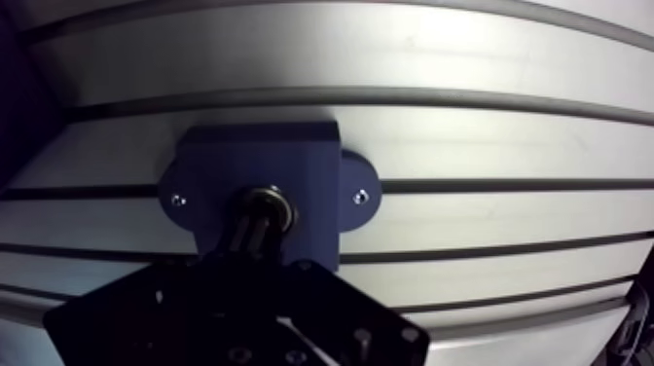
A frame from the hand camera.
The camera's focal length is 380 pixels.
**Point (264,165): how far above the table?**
1.0 in

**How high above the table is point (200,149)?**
1.0 in

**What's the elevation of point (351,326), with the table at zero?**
4.1 in

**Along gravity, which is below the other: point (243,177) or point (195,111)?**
point (195,111)

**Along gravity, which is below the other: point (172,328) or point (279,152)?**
point (279,152)

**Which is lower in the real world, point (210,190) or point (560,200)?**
point (560,200)

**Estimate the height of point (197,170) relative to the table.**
1.0 in

